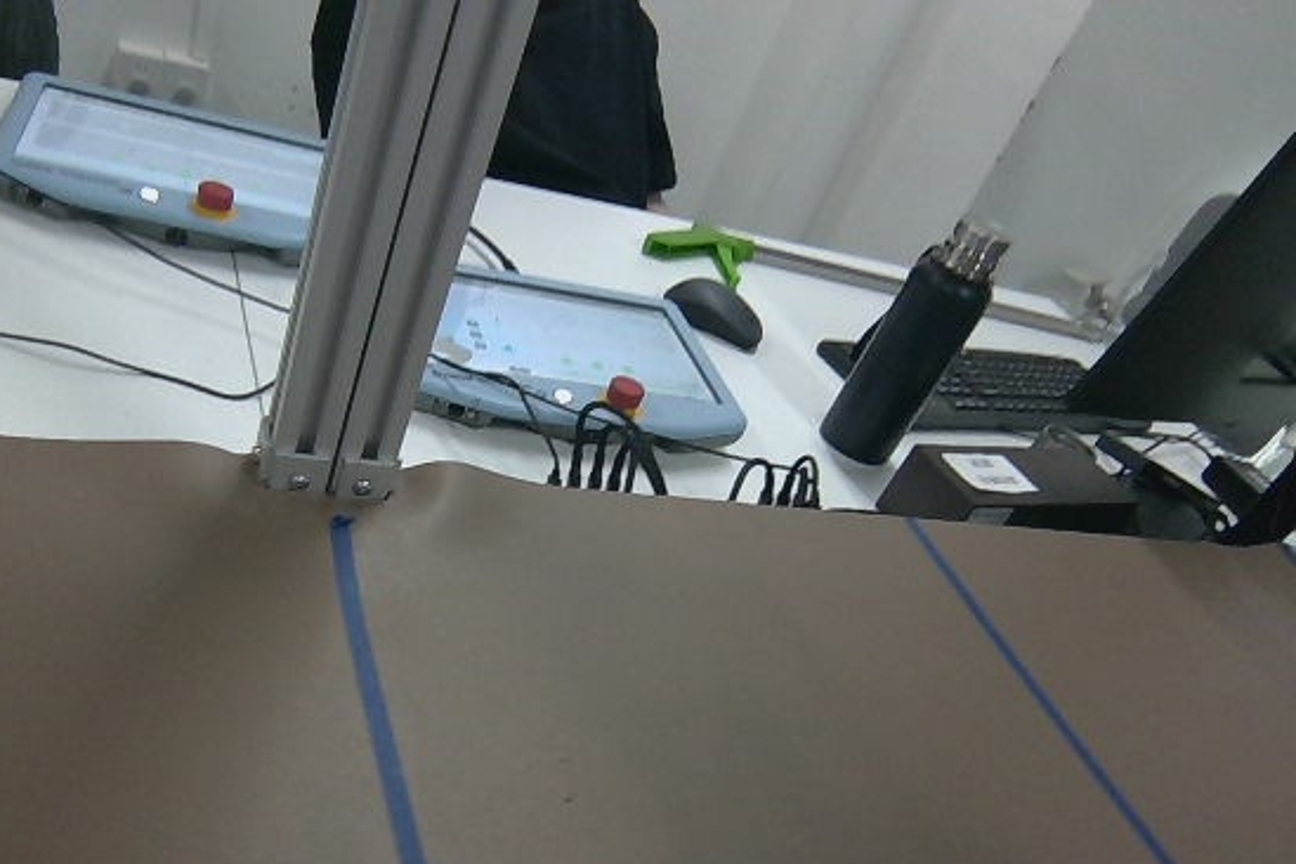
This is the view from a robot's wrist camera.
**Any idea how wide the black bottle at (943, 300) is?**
2.6in wide.

